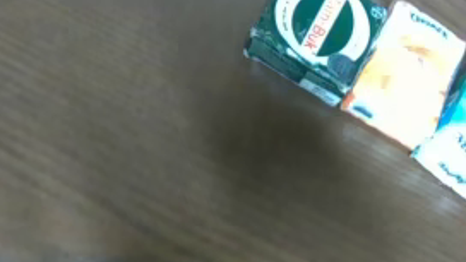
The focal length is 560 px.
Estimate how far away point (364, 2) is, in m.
0.319
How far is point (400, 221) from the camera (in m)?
0.322
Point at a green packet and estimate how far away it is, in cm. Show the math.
Pixel: (319, 23)
Edges: (270, 3), (363, 57)
Span in the image = √((363 − 270)² + (57 − 3)²) = 108 px
Actual span ≈ 5.9 cm
Depth = focal length × actual span / span in the image = 560 × 5.9 / 108 = 30.6 cm
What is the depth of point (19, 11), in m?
0.286
